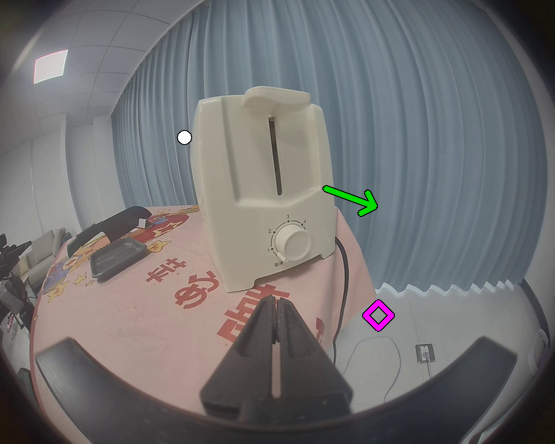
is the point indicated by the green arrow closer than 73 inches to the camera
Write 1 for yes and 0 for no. 1
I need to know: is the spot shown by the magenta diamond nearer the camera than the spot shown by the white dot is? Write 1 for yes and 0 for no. 1
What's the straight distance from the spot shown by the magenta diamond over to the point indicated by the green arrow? About 27.2 inches.
